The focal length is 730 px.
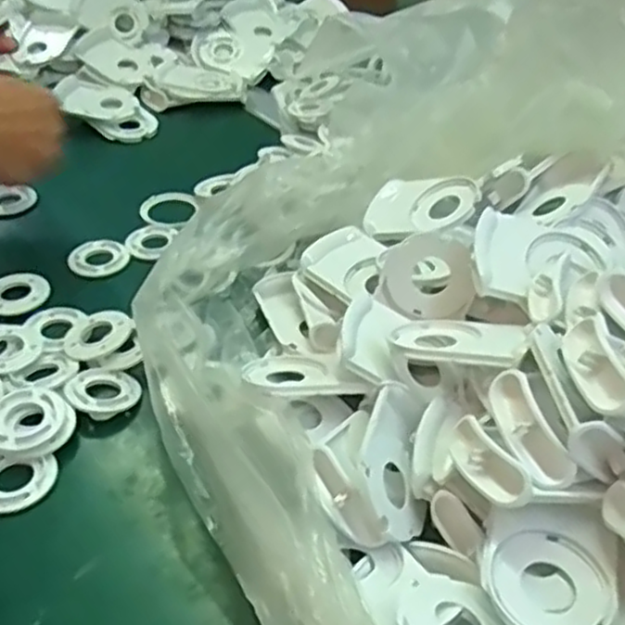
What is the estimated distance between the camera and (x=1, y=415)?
421mm

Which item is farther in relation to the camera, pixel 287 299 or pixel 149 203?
pixel 149 203

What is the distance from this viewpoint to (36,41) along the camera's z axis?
810 millimetres

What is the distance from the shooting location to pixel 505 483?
1.080 ft

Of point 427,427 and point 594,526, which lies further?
point 427,427

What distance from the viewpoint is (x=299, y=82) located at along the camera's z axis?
758mm

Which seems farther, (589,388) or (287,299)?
(287,299)

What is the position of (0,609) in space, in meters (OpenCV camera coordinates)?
(-0.150, 0.143, 0.354)

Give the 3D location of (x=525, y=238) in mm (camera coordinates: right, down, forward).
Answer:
(127, -44, 433)

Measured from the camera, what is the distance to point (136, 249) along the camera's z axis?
57.8 centimetres

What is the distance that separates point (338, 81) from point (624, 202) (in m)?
0.365

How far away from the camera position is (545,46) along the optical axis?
497 millimetres

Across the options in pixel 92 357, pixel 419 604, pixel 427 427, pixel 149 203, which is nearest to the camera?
pixel 419 604

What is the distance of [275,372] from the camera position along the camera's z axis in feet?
1.489

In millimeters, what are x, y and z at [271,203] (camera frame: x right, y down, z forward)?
(-30, -80, 533)

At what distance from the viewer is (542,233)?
1.441ft

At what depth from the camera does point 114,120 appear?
2.385ft

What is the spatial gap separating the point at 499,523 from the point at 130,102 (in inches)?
22.71

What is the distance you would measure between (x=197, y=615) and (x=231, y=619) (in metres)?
0.017

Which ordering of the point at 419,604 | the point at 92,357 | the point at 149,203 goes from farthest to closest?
1. the point at 149,203
2. the point at 92,357
3. the point at 419,604

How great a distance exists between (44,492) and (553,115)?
0.425m

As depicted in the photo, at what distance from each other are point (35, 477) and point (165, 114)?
0.482 metres

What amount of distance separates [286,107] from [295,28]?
21.9cm
